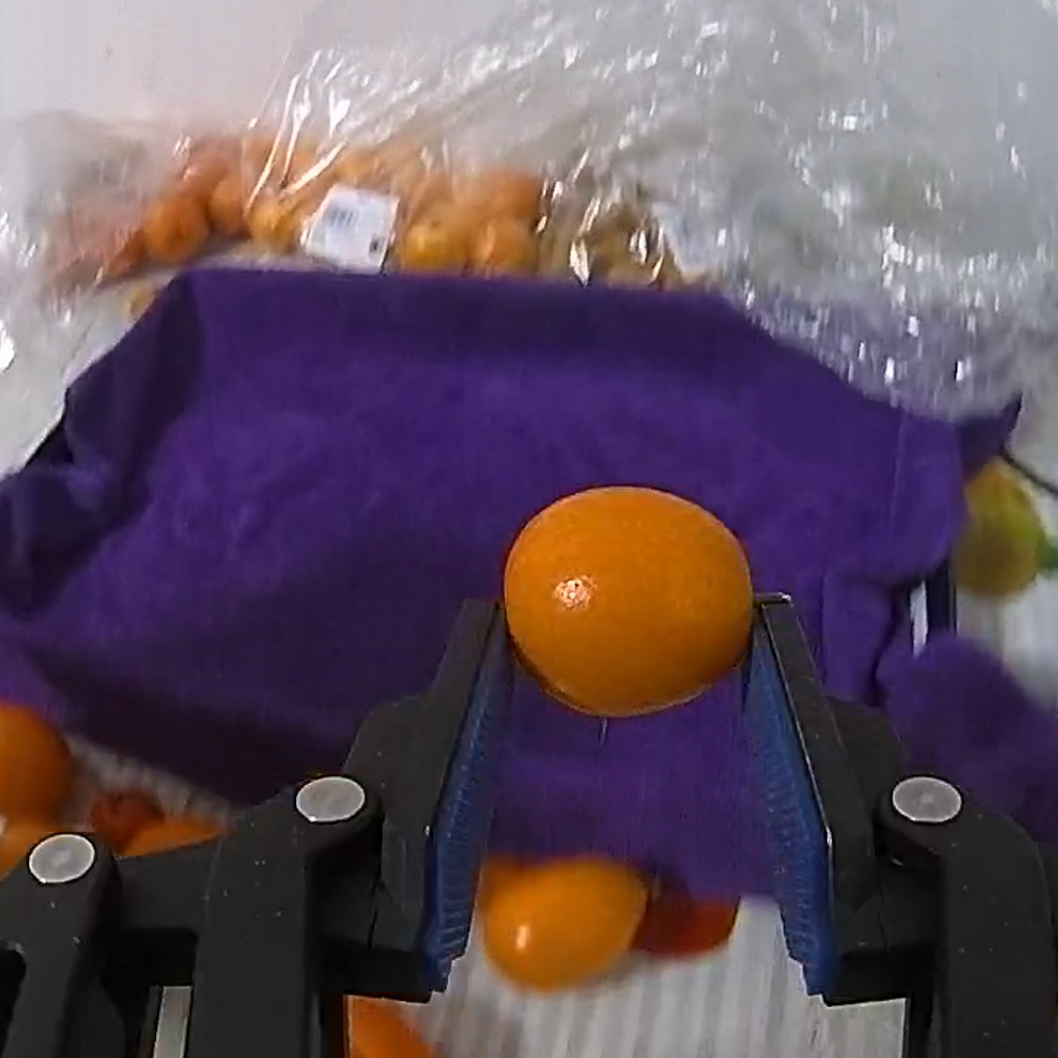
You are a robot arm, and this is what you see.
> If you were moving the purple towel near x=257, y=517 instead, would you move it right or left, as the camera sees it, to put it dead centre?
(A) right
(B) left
(A)
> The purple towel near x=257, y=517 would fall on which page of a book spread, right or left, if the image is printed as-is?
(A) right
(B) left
(B)
